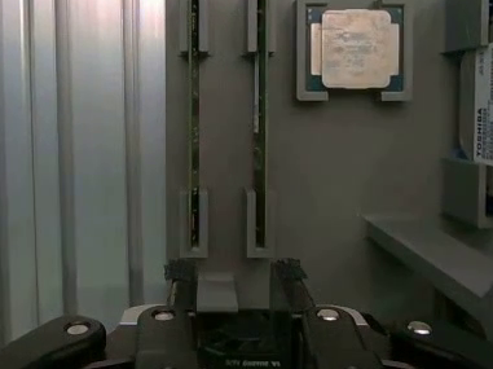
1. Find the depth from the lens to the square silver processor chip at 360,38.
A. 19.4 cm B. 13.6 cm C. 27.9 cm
C
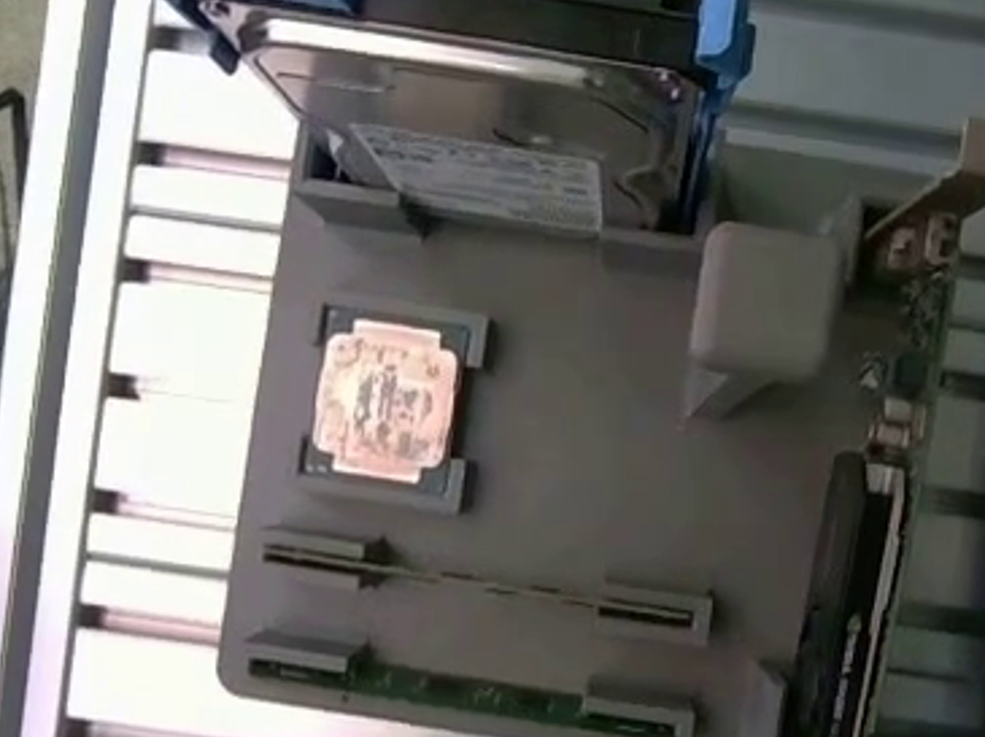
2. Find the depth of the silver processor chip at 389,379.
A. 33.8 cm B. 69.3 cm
A
